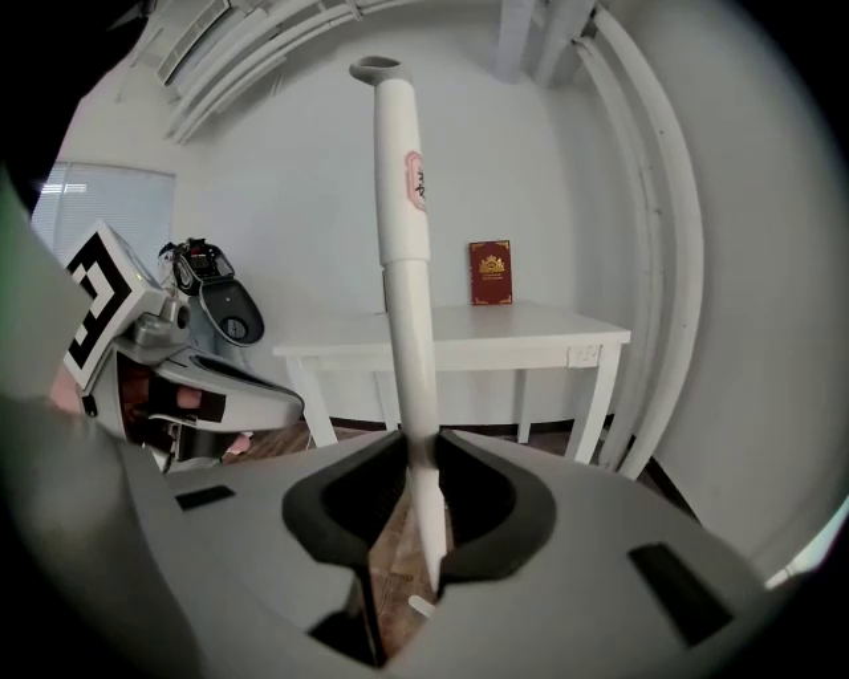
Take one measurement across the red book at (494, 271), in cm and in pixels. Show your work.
True size ≈ 17.1 cm
Opposite edges: (471, 273), (511, 271)
Apparent size = √((511 - 471)² + (273 - 271)²) = 40 px
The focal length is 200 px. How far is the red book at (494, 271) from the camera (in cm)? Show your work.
Depth = focal length · true size / apparent size = 200 · 17.1 / 40 = 85.5 cm
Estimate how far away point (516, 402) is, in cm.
96.1
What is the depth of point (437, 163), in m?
0.757
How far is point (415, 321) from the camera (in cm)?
9.9
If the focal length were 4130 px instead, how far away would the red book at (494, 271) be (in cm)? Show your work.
Depth = focal length · true size / apparent size = 4130 · 17.1 / 40 = 1765.6 cm
